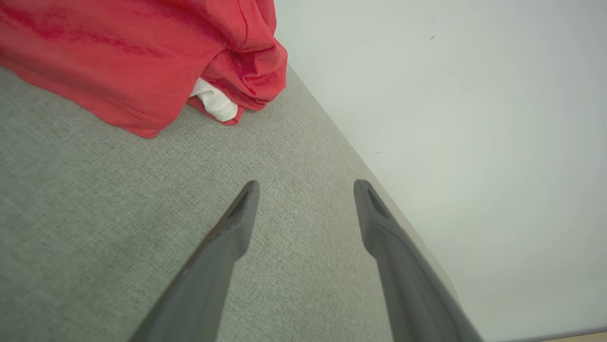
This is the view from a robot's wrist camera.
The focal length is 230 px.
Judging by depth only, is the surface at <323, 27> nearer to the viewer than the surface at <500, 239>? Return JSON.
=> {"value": true}
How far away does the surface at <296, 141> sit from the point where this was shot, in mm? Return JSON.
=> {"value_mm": 283}
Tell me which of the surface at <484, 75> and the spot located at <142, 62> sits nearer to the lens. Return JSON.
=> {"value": "spot located at <142, 62>"}
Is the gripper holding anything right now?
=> No, nothing
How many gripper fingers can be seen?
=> Two
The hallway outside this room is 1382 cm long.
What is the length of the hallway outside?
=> 1382 cm
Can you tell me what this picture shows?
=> Two grey gripper fingers reach over a grey, fabric-like surface beside a pale wall, with a crumpled red cloth and a bit of white at the upper left.
